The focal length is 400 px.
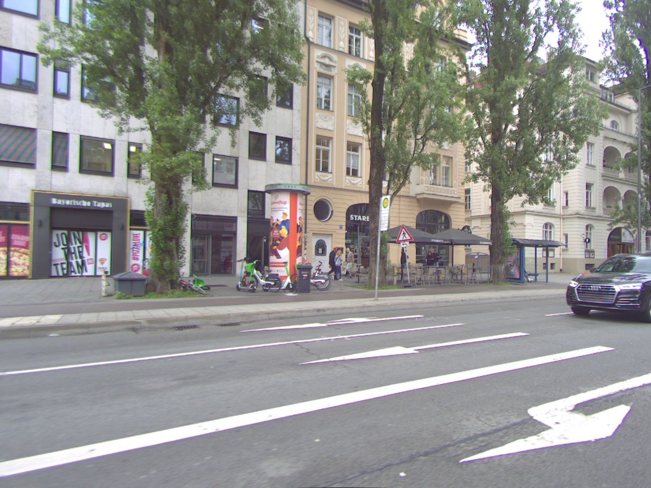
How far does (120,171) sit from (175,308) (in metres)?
13.2

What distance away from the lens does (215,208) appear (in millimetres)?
22783

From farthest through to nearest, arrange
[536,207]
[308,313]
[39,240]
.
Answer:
[536,207], [39,240], [308,313]

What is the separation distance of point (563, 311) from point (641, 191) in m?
33.6

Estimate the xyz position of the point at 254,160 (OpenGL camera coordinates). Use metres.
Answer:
(-4.16, 4.73, -23.89)

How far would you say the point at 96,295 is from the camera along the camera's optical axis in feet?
41.5

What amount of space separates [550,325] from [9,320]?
10963 millimetres

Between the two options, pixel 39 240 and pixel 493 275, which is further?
pixel 493 275

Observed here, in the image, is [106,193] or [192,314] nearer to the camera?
[192,314]

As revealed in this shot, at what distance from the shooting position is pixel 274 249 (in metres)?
16.7

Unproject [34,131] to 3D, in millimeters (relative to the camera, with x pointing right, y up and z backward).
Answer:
(-13243, 4916, -19036)

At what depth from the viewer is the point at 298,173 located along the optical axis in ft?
82.6

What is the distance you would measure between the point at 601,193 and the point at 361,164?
102 ft

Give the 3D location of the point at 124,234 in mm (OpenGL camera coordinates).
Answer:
(-10012, 469, -20602)

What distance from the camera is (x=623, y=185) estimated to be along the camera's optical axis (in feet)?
136

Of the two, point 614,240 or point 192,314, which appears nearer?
point 192,314

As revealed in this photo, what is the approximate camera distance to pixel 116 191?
20.5 metres

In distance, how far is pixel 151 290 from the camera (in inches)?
531

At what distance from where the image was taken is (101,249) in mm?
20548

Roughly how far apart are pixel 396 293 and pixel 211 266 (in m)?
15.9

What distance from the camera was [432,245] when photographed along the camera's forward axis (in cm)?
3380

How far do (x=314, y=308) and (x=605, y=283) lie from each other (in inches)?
296

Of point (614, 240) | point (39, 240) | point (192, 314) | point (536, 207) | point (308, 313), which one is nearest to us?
point (192, 314)
